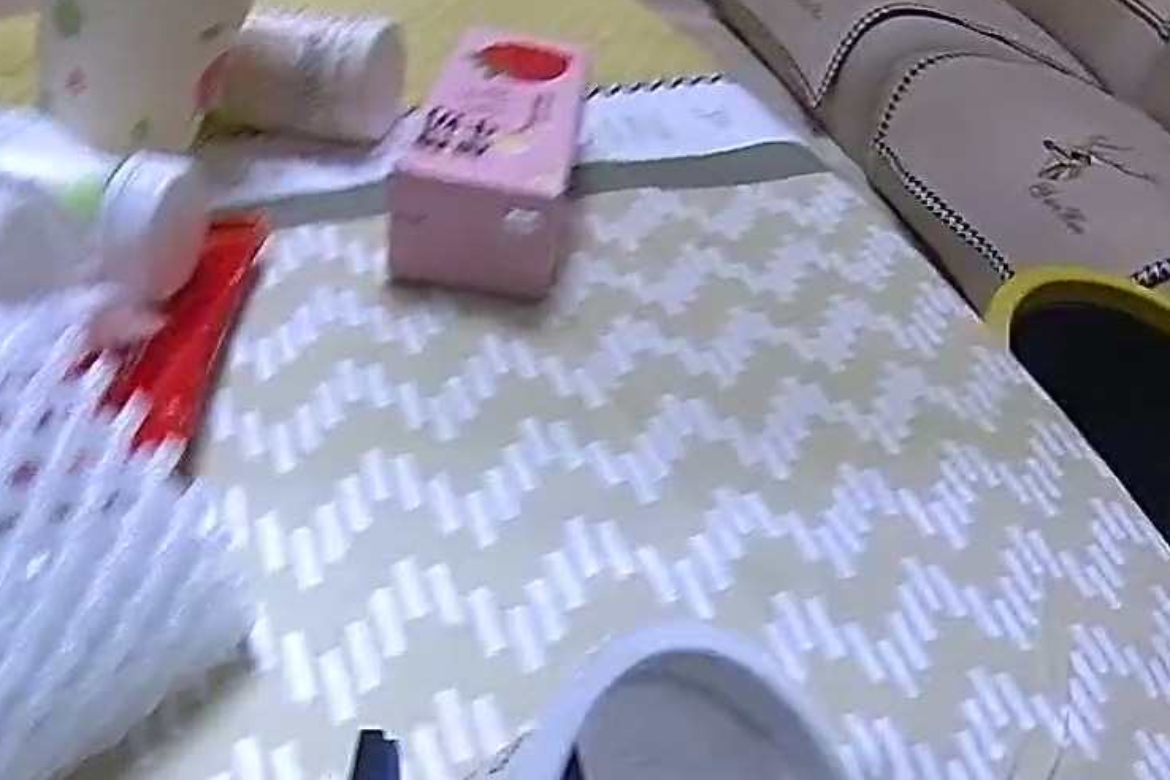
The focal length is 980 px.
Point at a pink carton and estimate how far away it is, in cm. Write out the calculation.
Position in the image: (484, 167)
Opposite edges: (393, 154), (570, 175)
Size in pixels = √((570 - 393)² + (175 - 154)²) = 178 px
Real size ≈ 5.2 cm
Depth = focal length · real size / size in pixels = 980 · 5.2 / 178 = 28.6 cm
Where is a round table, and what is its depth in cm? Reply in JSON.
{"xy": [617, 471], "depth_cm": 24.9}
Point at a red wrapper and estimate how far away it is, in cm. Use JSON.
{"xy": [187, 343], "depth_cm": 25.5}
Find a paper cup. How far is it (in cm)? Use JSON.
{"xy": [132, 24], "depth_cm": 27.4}
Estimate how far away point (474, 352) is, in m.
0.277
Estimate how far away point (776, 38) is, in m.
1.658
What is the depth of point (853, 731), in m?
0.204
